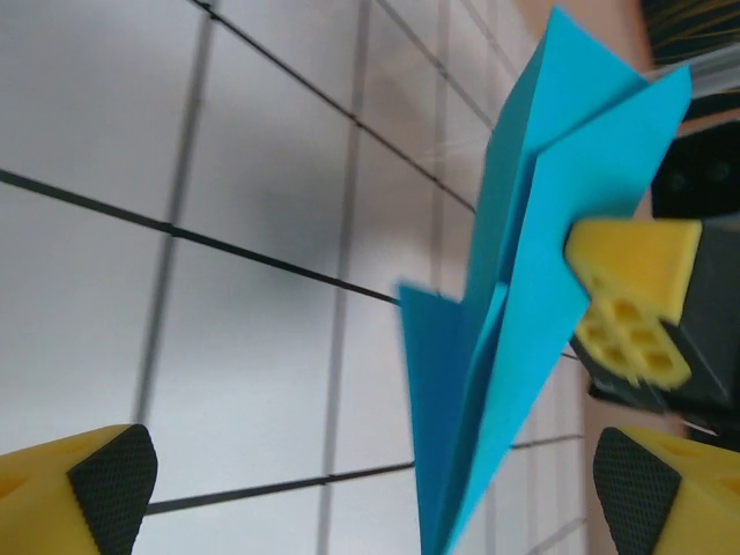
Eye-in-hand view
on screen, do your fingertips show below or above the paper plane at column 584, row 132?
In the 2D image, the fingertips are below the paper plane at column 584, row 132.
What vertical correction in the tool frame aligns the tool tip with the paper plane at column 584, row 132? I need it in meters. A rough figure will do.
You'd move 0.05 meters up.
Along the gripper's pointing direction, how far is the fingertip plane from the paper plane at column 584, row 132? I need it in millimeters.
The paper plane at column 584, row 132: 94 millimeters.
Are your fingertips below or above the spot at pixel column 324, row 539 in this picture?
The fingertips appear above the spot at pixel column 324, row 539 in the picture.
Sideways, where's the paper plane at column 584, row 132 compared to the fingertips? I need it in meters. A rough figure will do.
That's 0.07 meters right.
